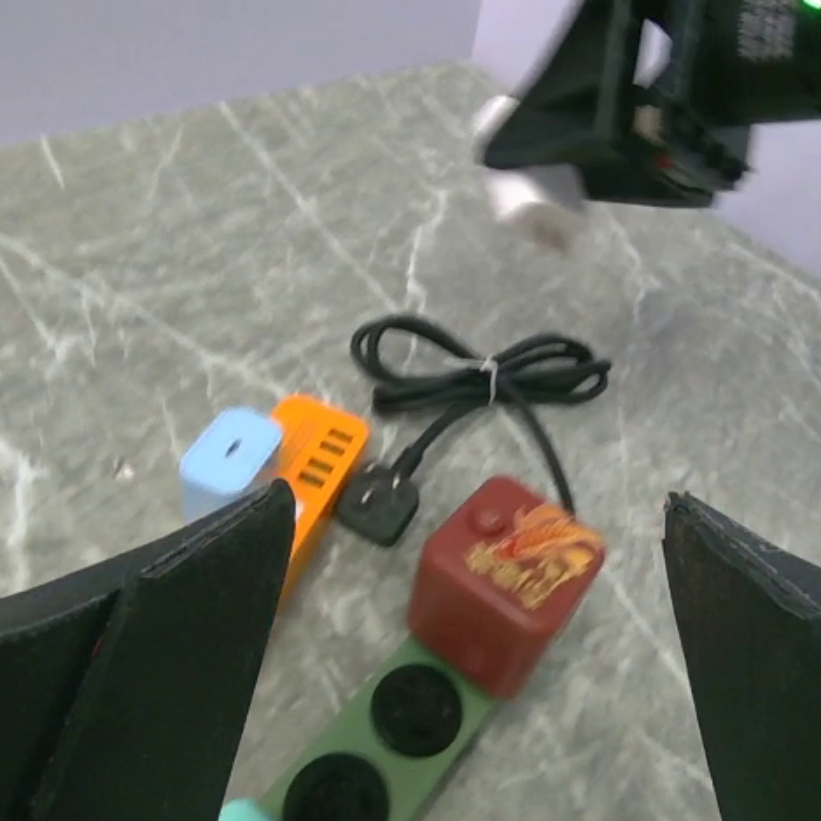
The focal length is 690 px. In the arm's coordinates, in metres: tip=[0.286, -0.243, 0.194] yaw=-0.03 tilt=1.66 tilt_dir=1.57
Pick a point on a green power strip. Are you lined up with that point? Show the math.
Green power strip: at (378, 800)
Spot straight below the gripper: (380, 751)
Gap right in the image ≈ 0.002 m
Gap up in the image ≈ -0.017 m
Image right, in the arm's axes = (cos(yaw), sin(yaw)) = (cos(-0.03), sin(-0.03)) = (1.000, -0.030)
Image up, in the arm's axes = (-sin(yaw), cos(yaw)) = (0.030, 1.000)
Move = gap right · image right + gap up · image up = 0.002 · (1.000, -0.030) + (-0.017) · (0.030, 1.000) = (0.001, -0.017) m
New position = tip + move = (0.286, -0.243) + (0.001, -0.017) = (0.287, -0.260) m
Distance to move = √(0.001² + (-0.017)²) = 0.017 m
Lined up (within 0.02 m)? 0.017 < 0.02, so yes
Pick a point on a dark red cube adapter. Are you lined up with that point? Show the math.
Dark red cube adapter: at (508, 569)
Spot straight below the gripper: (380, 751)
Gap right in the image ≈ 0.031 m
Gap up in the image ≈ 0.044 m
Image right, in the arm's axes = (cos(yaw), sin(yaw)) = (cos(-0.03), sin(-0.03)) = (1.000, -0.030)
Image up, in the arm's axes = (-sin(yaw), cos(yaw)) = (0.030, 1.000)
Move = gap right · image right + gap up · image up = 0.031 · (1.000, -0.030) + 0.044 · (0.030, 1.000) = (0.032, 0.043) m
New position = tip + move = (0.286, -0.243) + (0.032, 0.043) = (0.318, -0.200) m
Distance to move = √(0.032² + 0.043²) = 0.054 m
Lined up (within 0.02 m)? 0.054 ≥ 0.02, so no
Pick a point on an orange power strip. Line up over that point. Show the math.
Orange power strip: at (324, 438)
Spot straight below the gripper: (380, 751)
Gap right in the image ≈ -0.049 m
Gap up in the image ≈ 0.144 m
Image right, in the arm's axes = (cos(yaw), sin(yaw)) = (cos(-0.03), sin(-0.03)) = (1.000, -0.030)
Image up, in the arm's axes = (-sin(yaw), cos(yaw)) = (0.030, 1.000)
Move = gap right · image right + gap up · image up = -0.049 · (1.000, -0.030) + 0.144 · (0.030, 1.000) = (-0.045, 0.145) m
New position = tip + move = (0.286, -0.243) + (-0.045, 0.145) = (0.241, -0.098) m
Distance to move = √((-0.045)² + 0.145²) = 0.152 m
Lined up before moving (within 0.02 m)? 0.152 ≥ 0.02, so no
